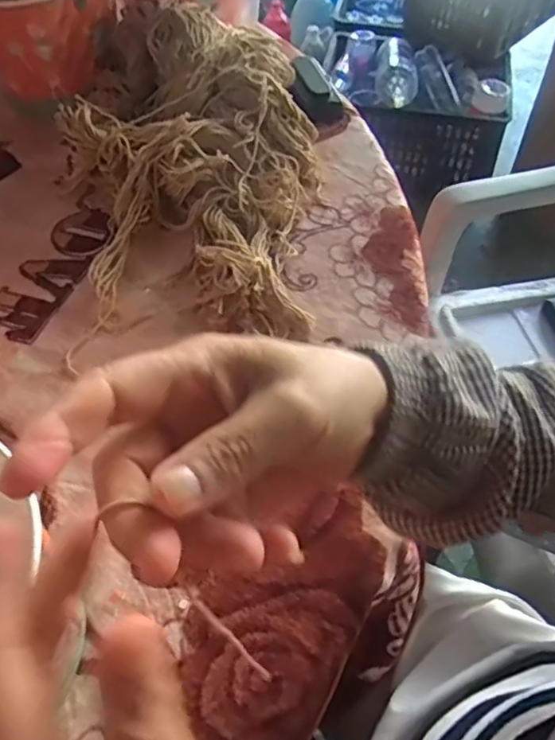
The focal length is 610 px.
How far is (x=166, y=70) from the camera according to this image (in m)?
0.596

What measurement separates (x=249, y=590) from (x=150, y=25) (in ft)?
1.779

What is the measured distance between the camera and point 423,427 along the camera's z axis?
269 millimetres

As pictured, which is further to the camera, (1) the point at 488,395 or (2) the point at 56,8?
(2) the point at 56,8

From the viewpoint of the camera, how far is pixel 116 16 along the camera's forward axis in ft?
2.114

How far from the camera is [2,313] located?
52.8cm

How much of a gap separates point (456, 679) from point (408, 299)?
1.020 ft

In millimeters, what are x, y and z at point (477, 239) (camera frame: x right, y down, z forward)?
(529, -346, 1578)

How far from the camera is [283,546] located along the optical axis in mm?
211

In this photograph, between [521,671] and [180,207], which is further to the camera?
[180,207]

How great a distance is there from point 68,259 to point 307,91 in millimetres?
320

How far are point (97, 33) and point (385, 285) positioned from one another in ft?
1.311

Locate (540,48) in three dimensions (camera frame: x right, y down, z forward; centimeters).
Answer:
(80.2, -98.1, 179.1)

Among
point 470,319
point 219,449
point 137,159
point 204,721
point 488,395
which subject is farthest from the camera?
point 470,319

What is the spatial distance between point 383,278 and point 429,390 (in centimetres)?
28.2

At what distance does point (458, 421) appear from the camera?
0.897 feet

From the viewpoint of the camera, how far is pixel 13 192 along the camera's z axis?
610 mm

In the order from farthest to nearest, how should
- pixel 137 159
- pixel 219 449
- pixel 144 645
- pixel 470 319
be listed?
pixel 470 319
pixel 137 159
pixel 219 449
pixel 144 645

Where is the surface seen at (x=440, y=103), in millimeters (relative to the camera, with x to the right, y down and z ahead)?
(401, -654, 1458)

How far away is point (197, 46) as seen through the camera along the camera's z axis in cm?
59.3

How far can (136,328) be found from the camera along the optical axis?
0.511 m

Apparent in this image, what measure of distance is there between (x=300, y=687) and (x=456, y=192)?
67.6 cm
